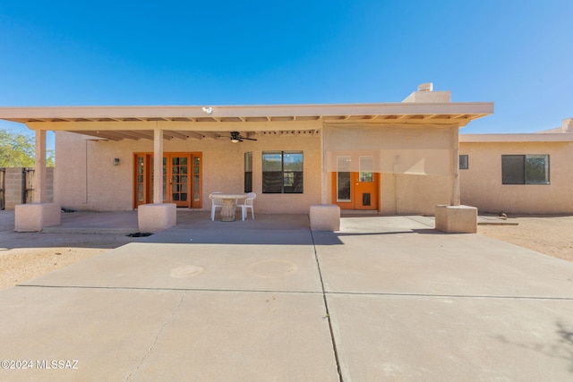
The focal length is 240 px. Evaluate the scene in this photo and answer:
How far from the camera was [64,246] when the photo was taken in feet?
16.6

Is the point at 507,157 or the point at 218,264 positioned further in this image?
the point at 507,157

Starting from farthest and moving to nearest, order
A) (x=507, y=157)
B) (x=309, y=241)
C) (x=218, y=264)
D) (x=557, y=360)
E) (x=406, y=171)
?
(x=507, y=157) → (x=406, y=171) → (x=309, y=241) → (x=218, y=264) → (x=557, y=360)

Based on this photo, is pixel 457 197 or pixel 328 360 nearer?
pixel 328 360

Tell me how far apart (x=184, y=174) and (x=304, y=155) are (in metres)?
4.91

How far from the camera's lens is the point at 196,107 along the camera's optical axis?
5.93m

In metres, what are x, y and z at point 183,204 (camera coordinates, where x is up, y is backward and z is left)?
(-0.54, -9.77, 4.13)

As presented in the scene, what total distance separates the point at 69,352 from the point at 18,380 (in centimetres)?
27

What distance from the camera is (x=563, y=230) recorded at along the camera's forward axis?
6473mm

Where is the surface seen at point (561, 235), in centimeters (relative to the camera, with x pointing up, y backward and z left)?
(-109, -588, -667)

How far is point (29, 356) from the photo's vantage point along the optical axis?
1.73 meters

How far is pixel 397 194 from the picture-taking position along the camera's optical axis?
911 centimetres

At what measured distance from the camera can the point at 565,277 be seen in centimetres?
315

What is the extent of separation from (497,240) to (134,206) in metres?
11.7

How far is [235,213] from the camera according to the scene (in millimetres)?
9109

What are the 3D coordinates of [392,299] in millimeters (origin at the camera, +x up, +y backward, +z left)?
(-1153, -2580, -1129)

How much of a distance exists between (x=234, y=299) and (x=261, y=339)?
2.50 feet

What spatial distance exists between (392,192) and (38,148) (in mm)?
11288

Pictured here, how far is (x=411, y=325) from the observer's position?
2.10 meters

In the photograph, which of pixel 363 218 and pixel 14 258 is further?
pixel 363 218

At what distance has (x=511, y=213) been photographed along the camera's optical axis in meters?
9.46

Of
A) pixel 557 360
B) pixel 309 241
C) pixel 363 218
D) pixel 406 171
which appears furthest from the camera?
pixel 363 218

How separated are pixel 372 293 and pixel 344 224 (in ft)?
13.9
